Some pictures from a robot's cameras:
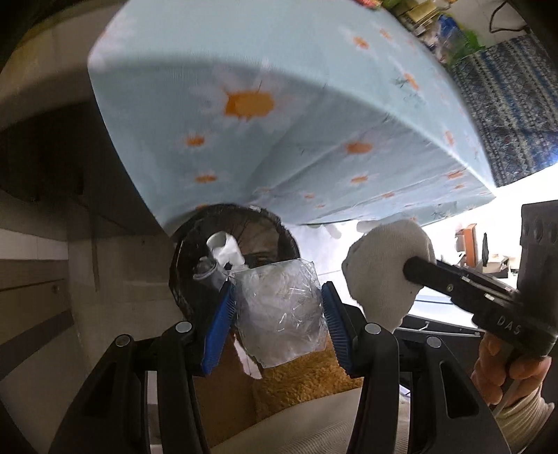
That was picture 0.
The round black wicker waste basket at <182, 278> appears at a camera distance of 351 mm.
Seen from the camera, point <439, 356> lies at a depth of 50 mm.
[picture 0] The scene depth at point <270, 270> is 111 mm.
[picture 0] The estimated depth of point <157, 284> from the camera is 761 mm.
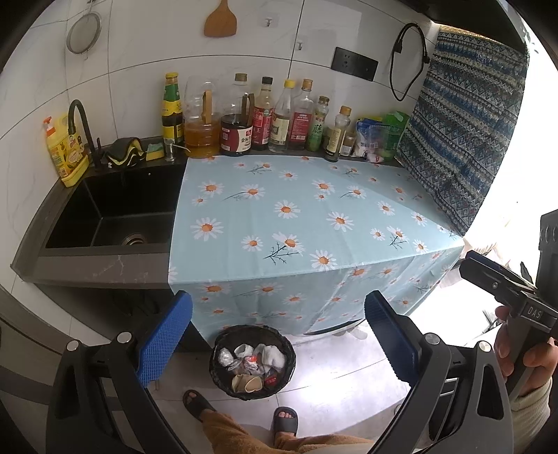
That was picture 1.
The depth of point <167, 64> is 433 mm.
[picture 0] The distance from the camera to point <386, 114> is 111 mm.
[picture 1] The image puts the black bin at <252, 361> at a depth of 584 mm.
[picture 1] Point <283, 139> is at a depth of 651 mm.
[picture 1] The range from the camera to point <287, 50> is 485 mm.
